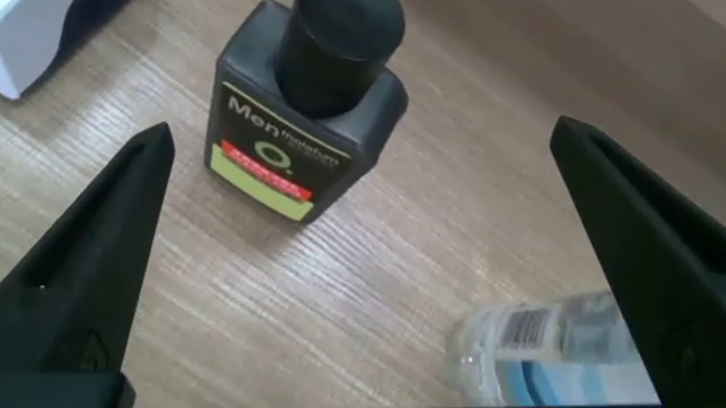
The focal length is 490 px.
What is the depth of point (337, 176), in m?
0.18
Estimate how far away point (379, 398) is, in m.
0.23
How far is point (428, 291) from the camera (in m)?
0.26
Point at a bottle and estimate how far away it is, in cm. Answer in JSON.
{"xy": [266, 126], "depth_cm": 17.5}
